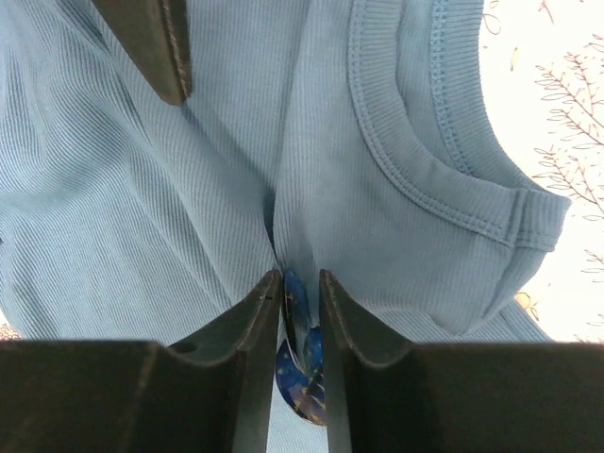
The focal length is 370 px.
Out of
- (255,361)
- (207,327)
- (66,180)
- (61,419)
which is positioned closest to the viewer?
(61,419)

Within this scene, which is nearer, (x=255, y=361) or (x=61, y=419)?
(x=61, y=419)

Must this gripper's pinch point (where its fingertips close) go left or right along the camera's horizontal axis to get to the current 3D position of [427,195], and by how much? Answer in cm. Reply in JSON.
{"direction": "right", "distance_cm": 5.2}

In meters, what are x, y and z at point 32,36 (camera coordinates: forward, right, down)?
(0.151, -0.111, -0.080)

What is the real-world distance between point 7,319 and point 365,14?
25.1cm

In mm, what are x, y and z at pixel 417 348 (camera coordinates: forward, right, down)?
(34, 11, 11)

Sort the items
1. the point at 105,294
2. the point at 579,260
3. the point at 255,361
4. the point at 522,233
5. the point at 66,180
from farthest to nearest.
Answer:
the point at 105,294, the point at 66,180, the point at 579,260, the point at 522,233, the point at 255,361

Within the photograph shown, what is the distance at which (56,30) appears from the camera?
0.491 feet

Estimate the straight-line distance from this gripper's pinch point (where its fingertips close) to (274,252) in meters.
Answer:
0.015

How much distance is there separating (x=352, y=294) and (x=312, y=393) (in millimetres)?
40

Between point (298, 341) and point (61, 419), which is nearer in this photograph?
point (61, 419)

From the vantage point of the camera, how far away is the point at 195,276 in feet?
0.605

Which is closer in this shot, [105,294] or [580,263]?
[580,263]

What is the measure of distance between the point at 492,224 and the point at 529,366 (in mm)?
113

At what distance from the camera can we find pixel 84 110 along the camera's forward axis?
159 mm

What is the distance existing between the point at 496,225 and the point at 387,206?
42 mm

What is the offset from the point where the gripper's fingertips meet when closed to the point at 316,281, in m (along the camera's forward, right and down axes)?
(0.006, 0.007, 0.002)

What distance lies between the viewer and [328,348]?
0.242 feet

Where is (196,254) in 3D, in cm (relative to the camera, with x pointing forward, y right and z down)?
(18.2, -5.2, 1.2)

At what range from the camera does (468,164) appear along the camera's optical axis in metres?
0.148

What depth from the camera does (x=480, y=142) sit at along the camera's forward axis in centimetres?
14.5

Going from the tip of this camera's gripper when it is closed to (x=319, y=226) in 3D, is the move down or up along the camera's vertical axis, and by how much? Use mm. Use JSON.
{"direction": "up", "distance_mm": 21}

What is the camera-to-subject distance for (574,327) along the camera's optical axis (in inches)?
6.28

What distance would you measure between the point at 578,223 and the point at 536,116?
0.047 m

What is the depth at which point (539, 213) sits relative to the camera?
128 millimetres

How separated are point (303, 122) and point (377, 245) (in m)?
0.058

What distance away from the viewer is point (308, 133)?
0.469ft
